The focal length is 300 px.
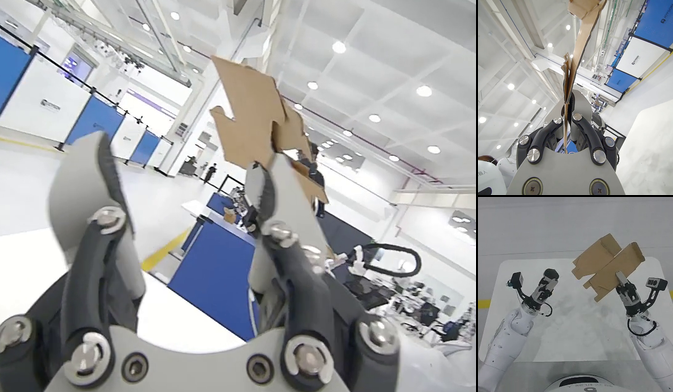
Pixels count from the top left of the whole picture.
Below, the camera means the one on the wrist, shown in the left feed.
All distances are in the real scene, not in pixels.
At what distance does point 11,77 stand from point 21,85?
0.20 m

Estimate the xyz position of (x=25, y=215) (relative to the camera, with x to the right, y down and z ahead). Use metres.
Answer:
(-1.520, 0.156, 1.935)

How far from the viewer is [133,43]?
18.862 ft

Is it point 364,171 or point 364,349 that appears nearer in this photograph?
point 364,349

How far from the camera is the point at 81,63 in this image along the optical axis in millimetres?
5329

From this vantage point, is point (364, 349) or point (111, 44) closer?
point (364, 349)

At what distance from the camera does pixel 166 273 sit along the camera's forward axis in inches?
104.45

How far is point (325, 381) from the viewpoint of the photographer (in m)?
0.06

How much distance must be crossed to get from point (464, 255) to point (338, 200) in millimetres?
2450

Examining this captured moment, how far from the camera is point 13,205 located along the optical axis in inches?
76.48

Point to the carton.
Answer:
(257, 128)

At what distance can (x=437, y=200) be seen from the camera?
673.5 centimetres

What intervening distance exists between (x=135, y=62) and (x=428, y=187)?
22.789ft

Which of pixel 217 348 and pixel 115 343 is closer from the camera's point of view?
pixel 115 343

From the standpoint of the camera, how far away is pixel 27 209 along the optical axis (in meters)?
2.05

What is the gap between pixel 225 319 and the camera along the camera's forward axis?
1243 millimetres

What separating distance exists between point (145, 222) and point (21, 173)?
147.1 cm

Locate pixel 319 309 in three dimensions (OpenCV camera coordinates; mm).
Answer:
(19, 27, 77)
